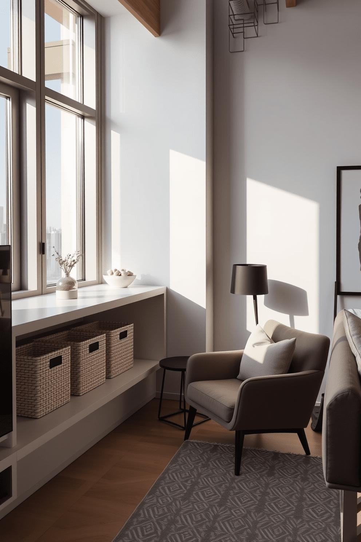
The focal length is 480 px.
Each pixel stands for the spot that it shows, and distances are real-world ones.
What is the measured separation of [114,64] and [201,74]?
758 mm

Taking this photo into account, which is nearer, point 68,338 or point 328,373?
point 328,373

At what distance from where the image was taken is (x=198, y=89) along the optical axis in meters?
3.61

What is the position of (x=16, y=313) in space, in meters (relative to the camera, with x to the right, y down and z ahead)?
(-0.80, 0.21, 2.34)

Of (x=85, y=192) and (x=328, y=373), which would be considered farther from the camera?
(x=85, y=192)

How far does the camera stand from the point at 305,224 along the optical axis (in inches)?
144

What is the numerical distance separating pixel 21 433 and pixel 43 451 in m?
0.39

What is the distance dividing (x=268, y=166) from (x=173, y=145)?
29.8 inches

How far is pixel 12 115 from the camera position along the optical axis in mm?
2992

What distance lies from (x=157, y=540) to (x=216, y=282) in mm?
2189

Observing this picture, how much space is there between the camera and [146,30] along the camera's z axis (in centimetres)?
375

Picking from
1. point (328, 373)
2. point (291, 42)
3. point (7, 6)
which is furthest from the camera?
point (291, 42)

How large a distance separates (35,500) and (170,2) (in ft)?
11.6

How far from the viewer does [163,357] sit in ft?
12.2

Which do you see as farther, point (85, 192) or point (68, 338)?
point (85, 192)

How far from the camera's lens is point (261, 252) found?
377 centimetres

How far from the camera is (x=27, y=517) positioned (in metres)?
2.21

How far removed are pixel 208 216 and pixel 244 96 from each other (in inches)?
39.1

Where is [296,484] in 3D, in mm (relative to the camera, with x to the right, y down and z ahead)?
(608, 1123, 2516)

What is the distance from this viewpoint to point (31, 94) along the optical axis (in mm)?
3045

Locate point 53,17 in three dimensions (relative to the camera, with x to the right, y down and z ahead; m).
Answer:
(-0.91, -1.82, 3.43)

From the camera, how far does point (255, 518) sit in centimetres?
222

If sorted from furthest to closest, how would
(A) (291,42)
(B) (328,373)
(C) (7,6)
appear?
(A) (291,42) → (C) (7,6) → (B) (328,373)
